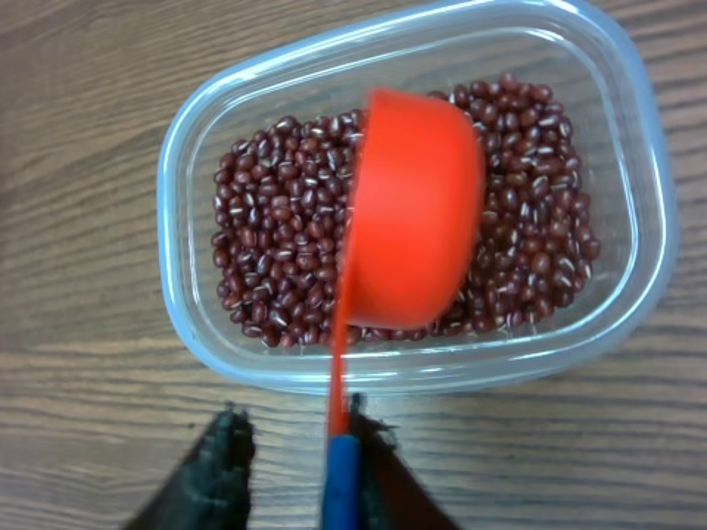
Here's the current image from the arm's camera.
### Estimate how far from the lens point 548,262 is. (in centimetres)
17.2 centimetres.

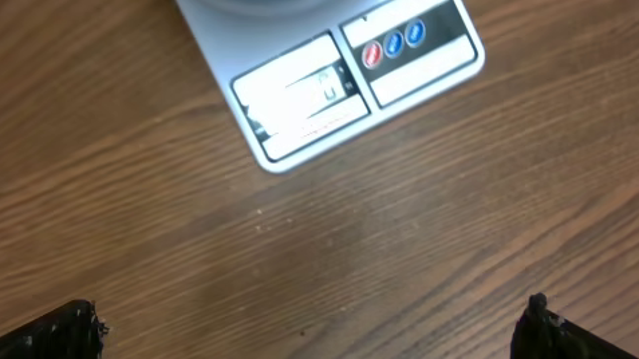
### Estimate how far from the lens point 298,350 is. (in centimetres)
27.3 centimetres.

